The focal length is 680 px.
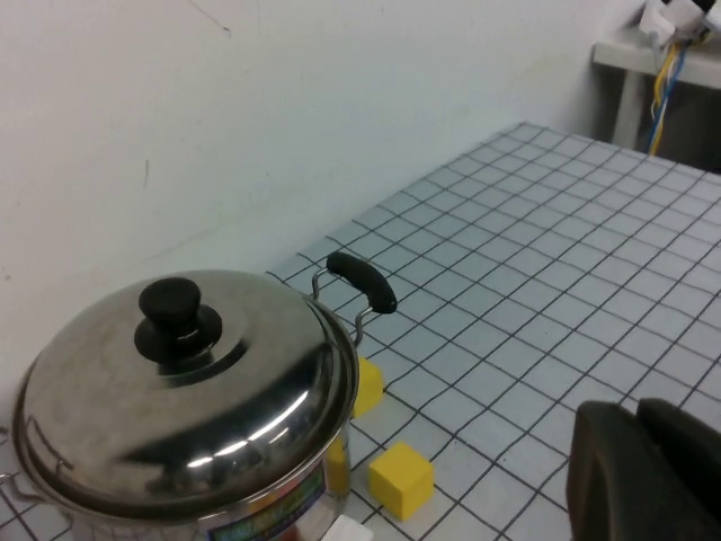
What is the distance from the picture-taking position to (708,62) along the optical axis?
3.446 feet

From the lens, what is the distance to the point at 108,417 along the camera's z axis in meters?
0.405

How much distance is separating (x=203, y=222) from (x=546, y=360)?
377 millimetres

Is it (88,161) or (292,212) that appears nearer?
(88,161)

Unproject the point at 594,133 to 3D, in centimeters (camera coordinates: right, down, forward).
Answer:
(45.3, -27.9, 130.5)

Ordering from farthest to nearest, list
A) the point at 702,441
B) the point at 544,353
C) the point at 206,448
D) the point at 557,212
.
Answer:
1. the point at 557,212
2. the point at 544,353
3. the point at 206,448
4. the point at 702,441

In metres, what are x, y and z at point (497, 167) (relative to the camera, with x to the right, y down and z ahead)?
(0.216, -0.173, 1.044)

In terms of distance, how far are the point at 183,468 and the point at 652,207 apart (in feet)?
2.524

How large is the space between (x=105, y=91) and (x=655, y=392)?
562 mm

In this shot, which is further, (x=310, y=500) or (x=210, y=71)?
(x=210, y=71)

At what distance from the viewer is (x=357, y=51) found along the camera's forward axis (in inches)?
29.78

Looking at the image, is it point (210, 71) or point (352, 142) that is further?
point (352, 142)

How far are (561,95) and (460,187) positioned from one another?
0.299m

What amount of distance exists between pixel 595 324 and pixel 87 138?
53.7 cm

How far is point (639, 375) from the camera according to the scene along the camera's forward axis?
0.670 metres

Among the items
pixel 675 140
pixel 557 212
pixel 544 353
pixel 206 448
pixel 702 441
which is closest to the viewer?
pixel 702 441

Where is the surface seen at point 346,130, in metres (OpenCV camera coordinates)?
(-0.011, -0.175, 0.795)

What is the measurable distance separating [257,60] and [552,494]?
18.77 inches

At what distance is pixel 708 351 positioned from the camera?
697 mm

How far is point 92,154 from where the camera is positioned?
0.577 m

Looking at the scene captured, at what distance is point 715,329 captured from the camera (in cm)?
72.2

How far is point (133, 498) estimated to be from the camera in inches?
15.00

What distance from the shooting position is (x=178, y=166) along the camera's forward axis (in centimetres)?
64.4
